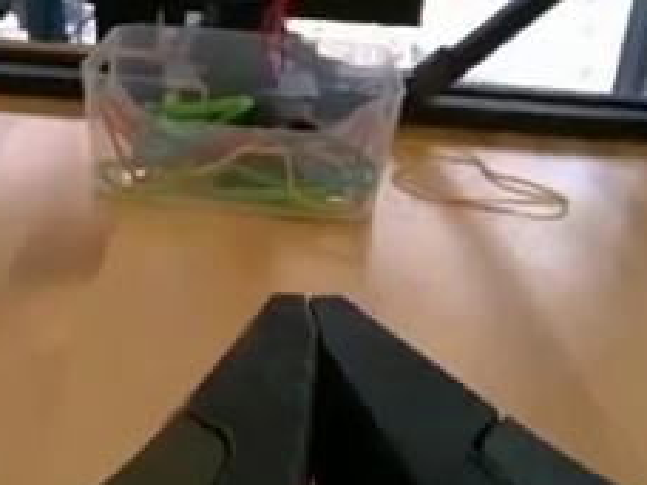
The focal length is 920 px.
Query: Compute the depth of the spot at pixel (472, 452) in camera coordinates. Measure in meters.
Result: Estimated at 0.071 meters.
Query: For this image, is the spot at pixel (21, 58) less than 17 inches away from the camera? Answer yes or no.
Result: no
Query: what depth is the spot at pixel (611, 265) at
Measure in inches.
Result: Looks like 22.5 inches.
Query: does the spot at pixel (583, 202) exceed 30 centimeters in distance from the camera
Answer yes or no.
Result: yes
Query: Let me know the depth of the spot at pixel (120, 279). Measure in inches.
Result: About 18.9 inches.
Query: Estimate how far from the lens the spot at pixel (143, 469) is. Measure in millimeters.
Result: Maybe 65 millimeters.
